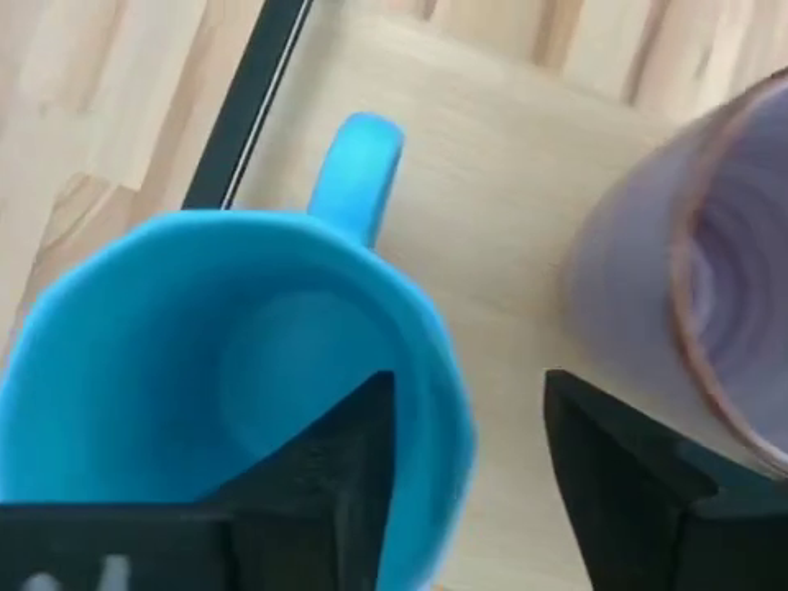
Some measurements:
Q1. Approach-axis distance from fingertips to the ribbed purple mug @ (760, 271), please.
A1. Roughly 72 millimeters ahead of the tips.

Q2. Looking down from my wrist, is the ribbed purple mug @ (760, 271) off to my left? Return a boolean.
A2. false

